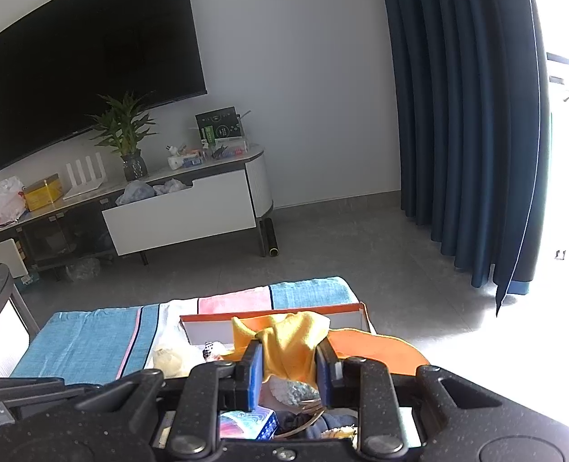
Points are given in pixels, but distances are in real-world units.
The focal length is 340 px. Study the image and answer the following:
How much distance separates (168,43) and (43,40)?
0.725 metres

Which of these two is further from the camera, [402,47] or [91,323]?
[402,47]

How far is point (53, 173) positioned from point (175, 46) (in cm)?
94.6

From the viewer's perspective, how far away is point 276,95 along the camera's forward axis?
1524 mm

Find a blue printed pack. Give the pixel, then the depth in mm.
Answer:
(247, 424), 231 mm

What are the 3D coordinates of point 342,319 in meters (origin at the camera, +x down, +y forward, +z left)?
(0.104, 0.385, -0.069)

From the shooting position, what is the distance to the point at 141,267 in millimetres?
1571

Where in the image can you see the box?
(231, 324)

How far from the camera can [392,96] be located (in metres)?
1.544

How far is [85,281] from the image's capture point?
4.996 ft

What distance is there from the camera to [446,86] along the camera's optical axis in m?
1.025

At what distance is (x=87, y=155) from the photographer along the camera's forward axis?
1.502 meters

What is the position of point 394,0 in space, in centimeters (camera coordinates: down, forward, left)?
(-103.5, 116.9, -47.2)

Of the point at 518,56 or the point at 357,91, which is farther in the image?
the point at 357,91

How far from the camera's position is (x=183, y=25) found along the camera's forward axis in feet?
4.226

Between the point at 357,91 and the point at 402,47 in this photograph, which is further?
the point at 357,91

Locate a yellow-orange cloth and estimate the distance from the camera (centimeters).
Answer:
(291, 340), 13.4 centimeters

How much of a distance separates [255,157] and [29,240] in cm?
121.5

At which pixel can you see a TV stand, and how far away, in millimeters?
(175, 212), 1237 millimeters

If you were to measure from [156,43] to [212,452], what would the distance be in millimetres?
1655

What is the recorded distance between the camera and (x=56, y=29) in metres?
1.173

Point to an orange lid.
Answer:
[379,347]
